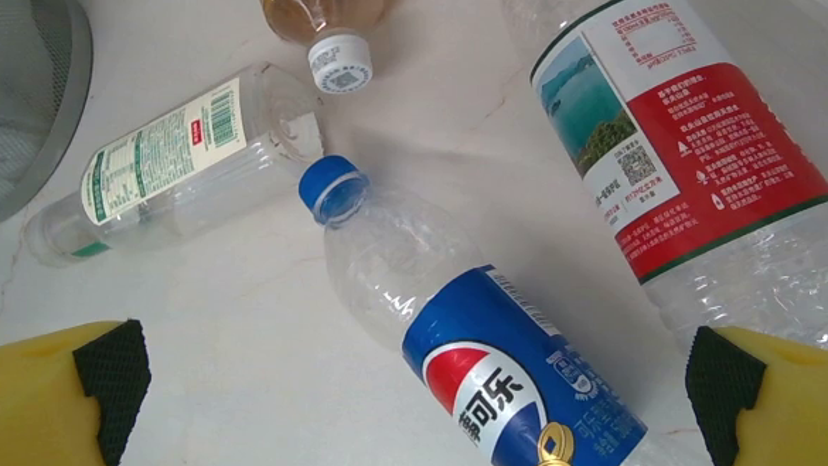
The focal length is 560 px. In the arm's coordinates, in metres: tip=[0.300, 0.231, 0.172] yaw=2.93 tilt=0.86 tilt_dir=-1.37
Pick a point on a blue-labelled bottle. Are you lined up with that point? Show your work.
Blue-labelled bottle: at (525, 410)
Going straight down, the gripper lands at: (551, 339)
Offset right in the picture ≈ -0.006 m
Offset up in the picture ≈ -0.022 m
Picture right, in the arm's axes = (cos(yaw), sin(yaw)) = (cos(2.93), sin(2.93)) = (-0.978, 0.210)
Picture up, in the arm's axes = (-sin(yaw), cos(yaw)) = (-0.210, -0.978)
Move = offset right × picture right + offset up × picture up = -0.006 × (-0.978, 0.210) + (-0.022) × (-0.210, -0.978) = (0.010, 0.020) m
Target = tip + move = (0.300, 0.231) + (0.010, 0.020) = (0.310, 0.251) m
Distance to move = √(0.010² + 0.020²) = 0.022 m
Lined up (within 0.02 m)? 0.022 ≥ 0.02, so no
